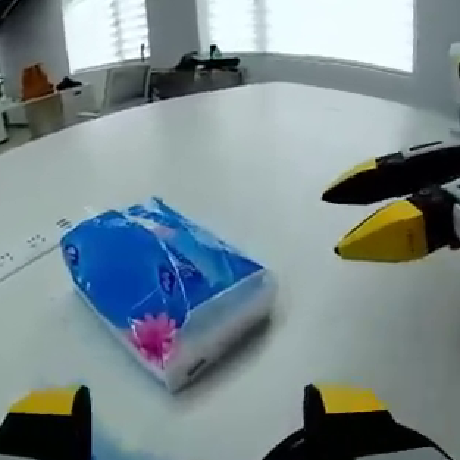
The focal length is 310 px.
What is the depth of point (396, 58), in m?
1.515
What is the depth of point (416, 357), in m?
0.175
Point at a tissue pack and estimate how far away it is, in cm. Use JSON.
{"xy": [178, 296], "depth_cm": 16.9}
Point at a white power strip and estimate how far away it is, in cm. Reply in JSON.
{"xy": [36, 246], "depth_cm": 31.0}
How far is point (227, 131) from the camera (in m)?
0.646
